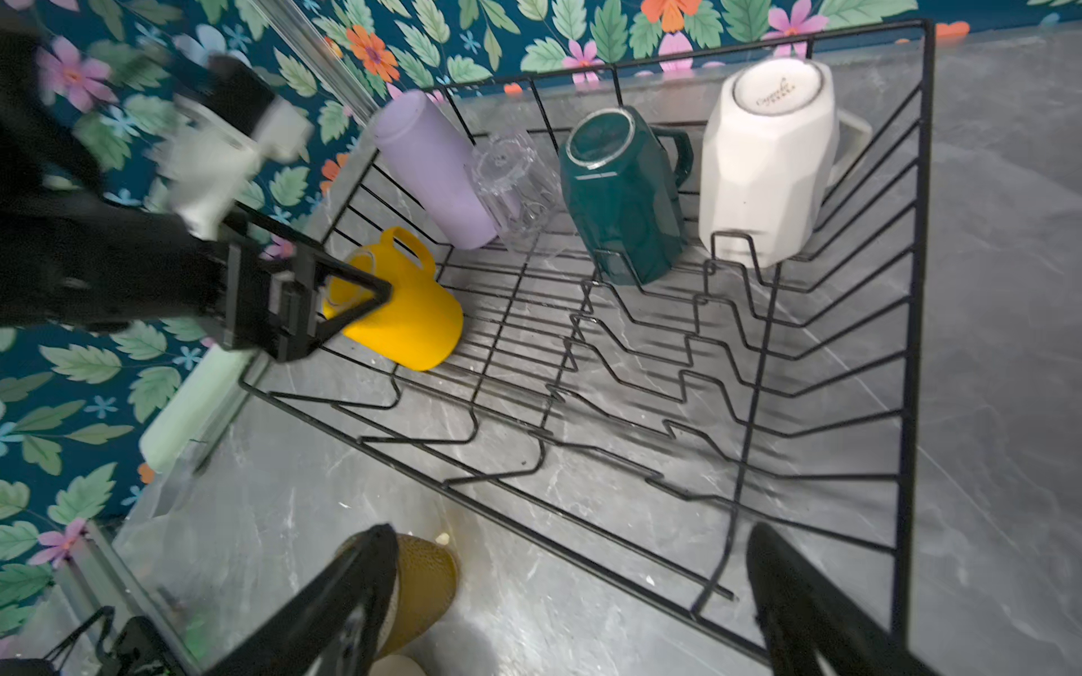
Would light from a torch held at the lilac tumbler have to travel right or left across the picture to reach the teal mug? -> Right.
To touch the teal mug and then the lilac tumbler, should the gripper travel to the right or left? -> Left.
